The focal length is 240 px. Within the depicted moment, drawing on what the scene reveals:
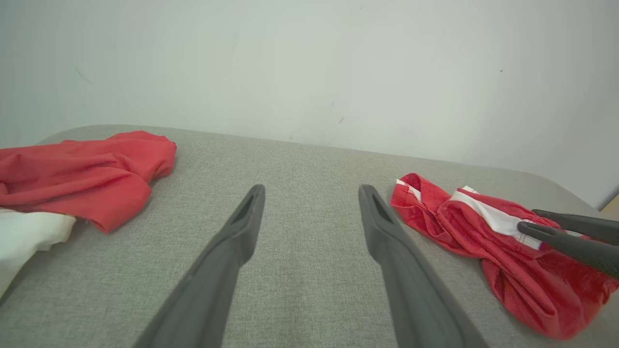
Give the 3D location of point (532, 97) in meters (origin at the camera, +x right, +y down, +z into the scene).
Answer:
(0.592, -0.186, 0.603)

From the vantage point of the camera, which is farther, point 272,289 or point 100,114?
point 100,114

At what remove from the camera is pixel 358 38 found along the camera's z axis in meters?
0.488

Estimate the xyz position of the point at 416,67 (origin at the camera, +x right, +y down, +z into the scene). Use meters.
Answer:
(0.245, -0.227, 0.533)

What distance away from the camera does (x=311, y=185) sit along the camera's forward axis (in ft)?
0.966

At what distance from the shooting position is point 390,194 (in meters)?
0.307

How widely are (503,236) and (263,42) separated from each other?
0.487m

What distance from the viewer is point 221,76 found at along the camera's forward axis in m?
0.494

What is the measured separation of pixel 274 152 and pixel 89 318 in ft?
0.857

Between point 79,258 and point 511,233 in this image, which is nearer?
point 79,258

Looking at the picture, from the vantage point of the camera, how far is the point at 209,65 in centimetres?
48.1

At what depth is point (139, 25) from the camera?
430 mm

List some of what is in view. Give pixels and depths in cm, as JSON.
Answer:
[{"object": "red shorts", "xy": [449, 217], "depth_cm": 24.4}]

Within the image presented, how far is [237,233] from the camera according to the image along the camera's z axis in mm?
82

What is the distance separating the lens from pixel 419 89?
1.835ft

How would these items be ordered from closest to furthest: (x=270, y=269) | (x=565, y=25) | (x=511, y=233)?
(x=270, y=269), (x=511, y=233), (x=565, y=25)

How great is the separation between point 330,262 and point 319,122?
414 millimetres

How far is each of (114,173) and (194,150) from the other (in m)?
0.116
